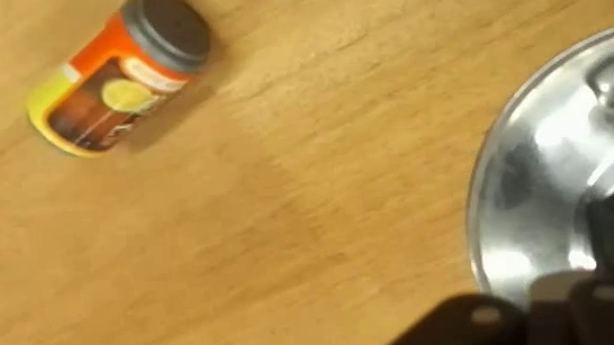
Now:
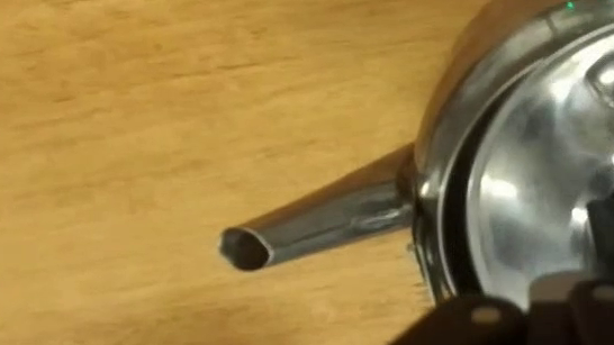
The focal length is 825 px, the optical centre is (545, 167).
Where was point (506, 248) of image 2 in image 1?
moved
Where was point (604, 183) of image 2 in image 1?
moved
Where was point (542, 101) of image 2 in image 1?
moved
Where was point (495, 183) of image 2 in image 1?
moved
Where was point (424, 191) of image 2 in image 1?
moved
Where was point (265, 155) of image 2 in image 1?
out of view
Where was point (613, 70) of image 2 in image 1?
moved
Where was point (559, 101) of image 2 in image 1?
moved
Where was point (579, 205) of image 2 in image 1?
moved
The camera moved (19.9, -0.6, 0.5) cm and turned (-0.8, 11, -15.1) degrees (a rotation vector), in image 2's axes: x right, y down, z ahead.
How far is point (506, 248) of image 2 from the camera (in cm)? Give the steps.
Same point in image 1: it moved, so can't triangulate
Estimated depth ≈ 17.4 cm
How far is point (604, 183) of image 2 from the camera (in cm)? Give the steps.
Same point in image 1: it moved, so can't triangulate
Estimated depth ≈ 16.6 cm
